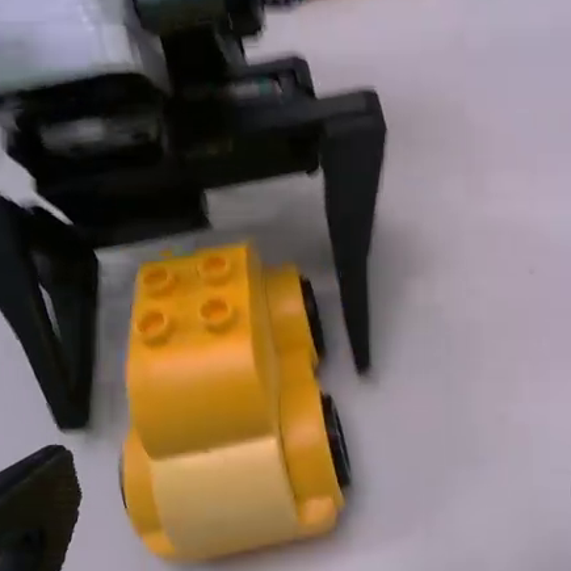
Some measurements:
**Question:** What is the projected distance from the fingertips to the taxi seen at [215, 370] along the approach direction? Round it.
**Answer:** 3cm

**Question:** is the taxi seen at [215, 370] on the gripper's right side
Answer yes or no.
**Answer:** no

